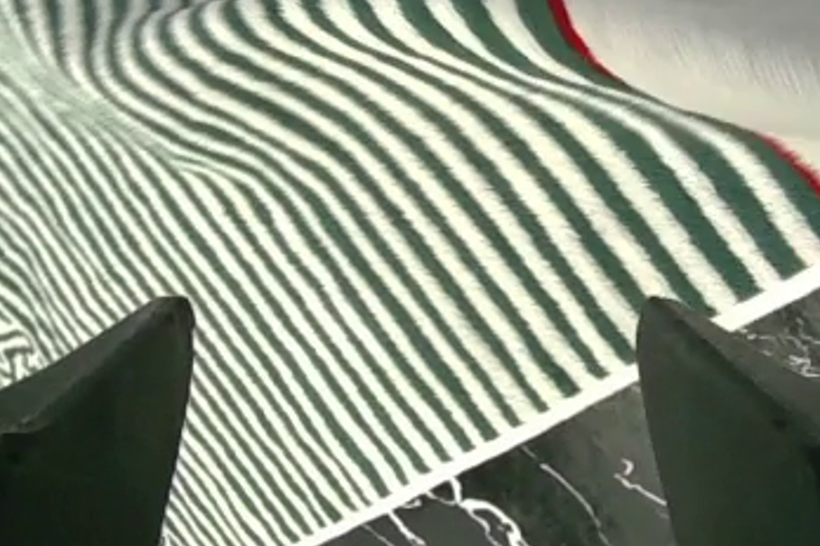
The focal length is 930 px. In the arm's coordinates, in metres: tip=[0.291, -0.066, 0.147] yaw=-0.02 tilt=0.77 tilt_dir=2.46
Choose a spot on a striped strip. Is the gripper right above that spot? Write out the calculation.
Striped strip: at (418, 217)
Where the gripper would land: (722, 104)
Error right in the image ≈ -0.107 m
Error up in the image ≈ -0.065 m
Image right, in the arm's axes = (cos(yaw), sin(yaw)) = (cos(-0.02), sin(-0.02)) = (1.000, -0.020)
Image up, in the arm's axes = (-sin(yaw), cos(yaw)) = (0.020, 1.000)
Move = error right · image right + error up · image up = -0.107 · (1.000, -0.020) + (-0.065) · (0.020, 1.000) = (-0.108, -0.063) m
Goal = tip + move = (0.291, -0.066) + (-0.108, -0.063) = (0.183, -0.129) m
Length of the move = √((-0.108)² + (-0.063)²) = 0.125 m
Lined up (within 0.02 m)? 0.125 ≥ 0.02, so no
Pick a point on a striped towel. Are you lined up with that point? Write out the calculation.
Striped towel: at (406, 10)
Where the gripper would land: (722, 104)
Error right in the image ≈ -0.087 m
Error up in the image ≈ 0.018 m
Image right, in the arm's axes = (cos(yaw), sin(yaw)) = (cos(-0.02), sin(-0.02)) = (1.000, -0.020)
Image up, in the arm's axes = (-sin(yaw), cos(yaw)) = (0.020, 1.000)
Move = error right · image right + error up · image up = -0.087 · (1.000, -0.020) + 0.018 · (0.020, 1.000) = (-0.087, 0.020) m
Goal = tip + move = (0.291, -0.066) + (-0.087, 0.020) = (0.204, -0.046) m
Length of the move = √((-0.087)² + 0.020²) = 0.089 m
Lined up (within 0.02 m)? 0.089 ≥ 0.02, so no
